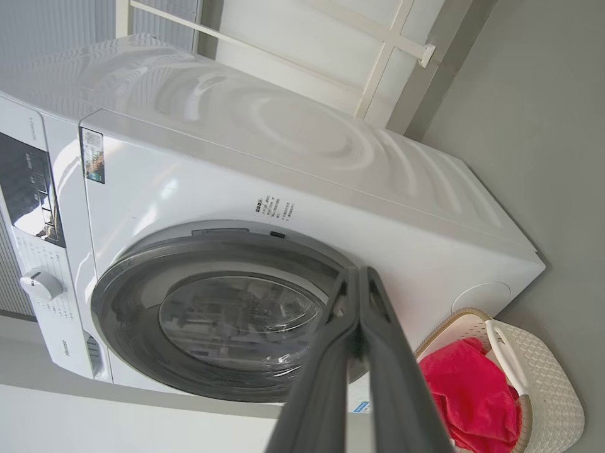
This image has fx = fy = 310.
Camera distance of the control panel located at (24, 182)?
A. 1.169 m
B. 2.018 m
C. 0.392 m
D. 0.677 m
C.
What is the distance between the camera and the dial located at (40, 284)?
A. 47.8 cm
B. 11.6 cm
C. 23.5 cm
A.
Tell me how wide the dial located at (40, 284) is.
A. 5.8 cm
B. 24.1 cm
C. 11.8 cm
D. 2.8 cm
A.
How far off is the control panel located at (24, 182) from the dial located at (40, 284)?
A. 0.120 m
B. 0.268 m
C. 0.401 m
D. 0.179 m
D.
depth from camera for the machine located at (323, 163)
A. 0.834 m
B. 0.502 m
B.
